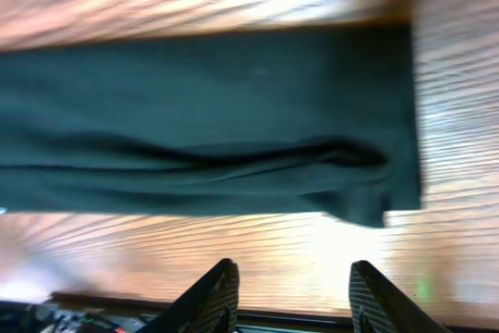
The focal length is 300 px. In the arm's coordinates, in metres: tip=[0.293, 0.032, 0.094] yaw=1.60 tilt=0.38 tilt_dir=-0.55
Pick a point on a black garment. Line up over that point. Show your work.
Black garment: at (238, 123)
Spot straight below the gripper: (330, 114)
Offset right in the picture ≈ -0.054 m
Offset up in the picture ≈ -0.013 m
Picture right, in the arm's axes = (cos(yaw), sin(yaw)) = (cos(1.60), sin(1.60)) = (-0.029, 1.000)
Picture up, in the arm's axes = (-sin(yaw), cos(yaw)) = (-1.000, -0.029)
Move = offset right × picture right + offset up × picture up = -0.054 × (-0.029, 1.000) + (-0.013) × (-1.000, -0.029) = (0.015, -0.054) m
Goal = tip + move = (0.293, 0.032) + (0.015, -0.054) = (0.308, -0.022) m
Length of the move = √(0.015² + (-0.054)²) = 0.056 m
Lined up already (within 0.02 m)? 0.056 ≥ 0.02, so no
